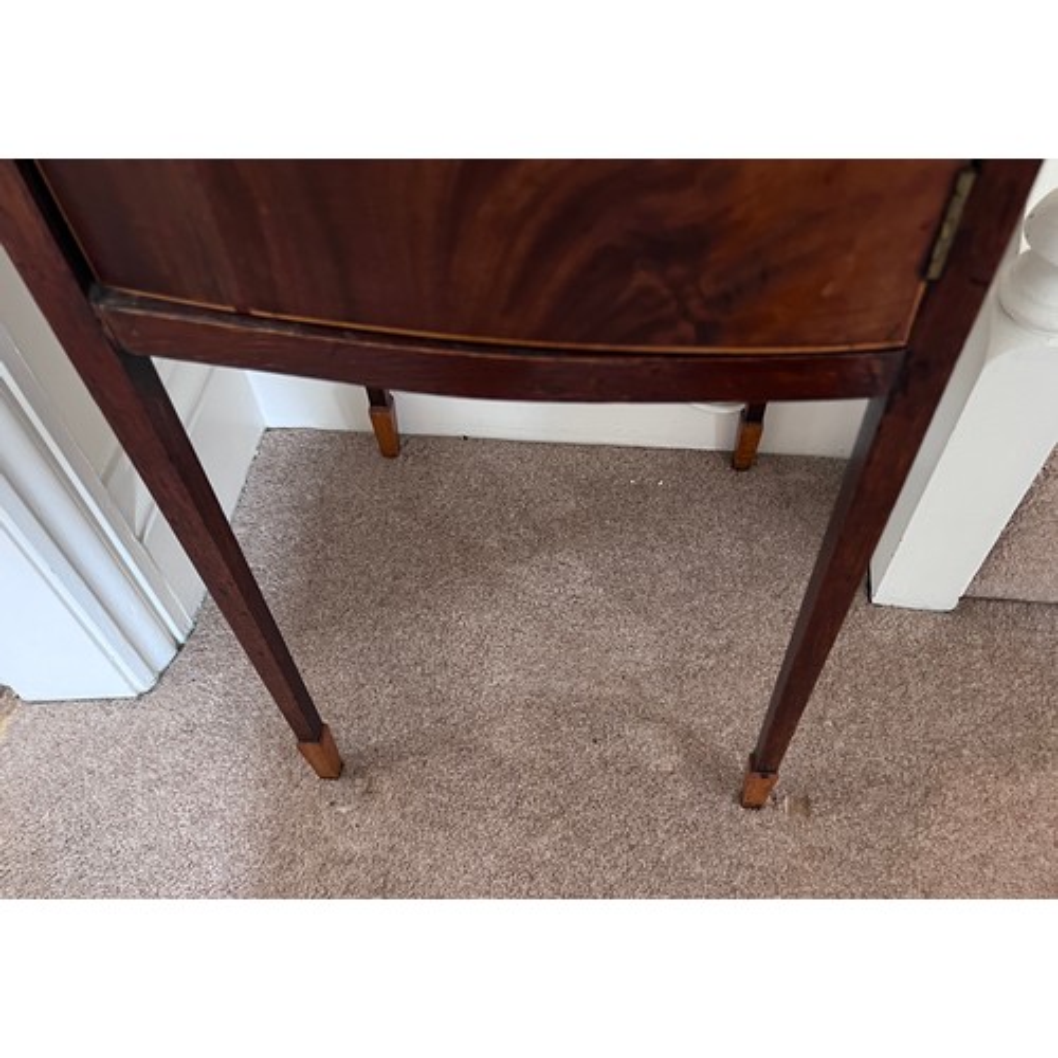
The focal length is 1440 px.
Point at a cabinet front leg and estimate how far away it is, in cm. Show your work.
Pixel: (219, 555)
Endpoints: (117, 356), (333, 775)
Size in the image = √((333 − 117)² + (775 − 356)²) = 471 px
Real size ≈ 26.0 cm
Distance = focal length × real size / size in the image = 1440 × 26.0 / 471 = 79.5 cm
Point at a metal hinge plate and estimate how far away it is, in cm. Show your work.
Pixel: (951, 223)
Endpoints: (929, 282), (970, 168)
Size in the image = √((970 − 929)² + (282 − 168)²) = 121 px
Real size ≈ 4.9 cm
Distance = focal length × real size / size in the image = 1440 × 4.9 / 121 = 58.3 cm
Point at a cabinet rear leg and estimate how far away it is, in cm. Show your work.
Pixel: (384, 422)
Endpoints: (377, 390), (392, 458)
Size in the image = √((392 − 377)² + (458 − 390)²) = 70 px
Real size ≈ 5.9 cm
Distance = focal length × real size / size in the image = 1440 × 5.9 / 70 = 121.4 cm
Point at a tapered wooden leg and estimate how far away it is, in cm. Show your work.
Pixel: (887, 453)
Endpoints: (748, 803), (1008, 168)
Size in the image = √((1008 − 748)² + (803 − 168)²) = 686 px
Real size ≈ 32.3 cm
Distance = focal length × real size / size in the image = 1440 × 32.3 / 686 = 67.8 cm
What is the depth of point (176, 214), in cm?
61.9
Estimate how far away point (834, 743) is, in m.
1.058
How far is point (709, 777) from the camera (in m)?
1.042
